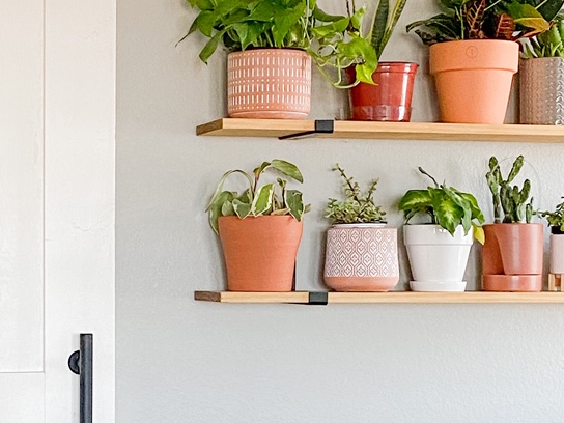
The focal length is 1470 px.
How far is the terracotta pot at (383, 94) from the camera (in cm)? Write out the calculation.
Opposite edges: (348, 89), (413, 89)
Actual size ≈ 11.0 cm
Size in pixels = 413 - 348 = 65 px
Depth = focal length * actual size / size in pixels = 1470 * 11.0 / 65 = 248.8 cm
